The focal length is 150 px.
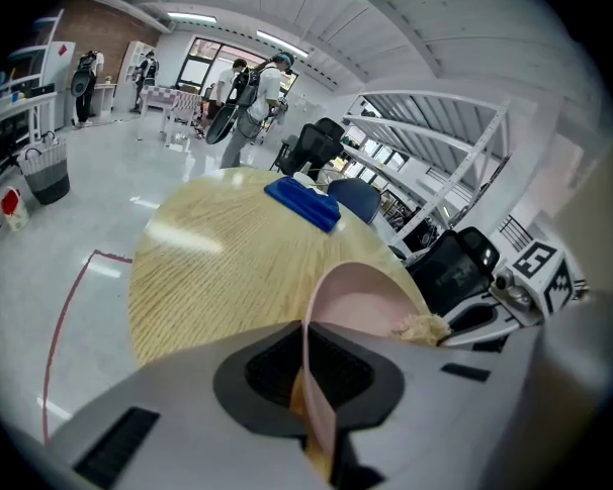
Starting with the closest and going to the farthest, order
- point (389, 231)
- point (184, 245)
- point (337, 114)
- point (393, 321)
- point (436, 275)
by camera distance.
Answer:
point (184, 245)
point (393, 321)
point (436, 275)
point (389, 231)
point (337, 114)

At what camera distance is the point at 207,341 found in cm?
8.1

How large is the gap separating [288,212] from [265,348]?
0.739 ft

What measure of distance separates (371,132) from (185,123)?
3.460 meters

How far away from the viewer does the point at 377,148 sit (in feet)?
13.605

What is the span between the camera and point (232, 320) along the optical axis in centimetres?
10.1

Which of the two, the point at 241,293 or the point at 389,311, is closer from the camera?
the point at 241,293

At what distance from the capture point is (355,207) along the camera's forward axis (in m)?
1.104

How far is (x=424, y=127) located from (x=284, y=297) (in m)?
2.440

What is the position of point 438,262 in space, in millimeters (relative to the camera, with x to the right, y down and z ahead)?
(963, 123, 916)

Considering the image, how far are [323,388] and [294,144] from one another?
2.264 meters

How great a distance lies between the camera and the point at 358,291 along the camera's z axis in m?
0.192

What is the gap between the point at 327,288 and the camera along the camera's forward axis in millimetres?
157

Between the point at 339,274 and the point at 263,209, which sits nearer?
the point at 339,274

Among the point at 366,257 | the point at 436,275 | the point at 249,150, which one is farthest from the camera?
the point at 249,150

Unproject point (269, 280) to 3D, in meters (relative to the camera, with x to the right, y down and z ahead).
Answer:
(-0.037, 0.035, 0.147)

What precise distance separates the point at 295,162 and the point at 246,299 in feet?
6.157

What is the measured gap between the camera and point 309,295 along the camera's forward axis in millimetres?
161

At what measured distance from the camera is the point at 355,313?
178 millimetres

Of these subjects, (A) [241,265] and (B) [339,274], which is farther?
(B) [339,274]

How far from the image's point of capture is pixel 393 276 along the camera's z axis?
1.129ft

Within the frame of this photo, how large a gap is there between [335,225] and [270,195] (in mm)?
159

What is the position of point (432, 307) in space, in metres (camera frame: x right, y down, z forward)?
(0.869, 0.428, 0.839)
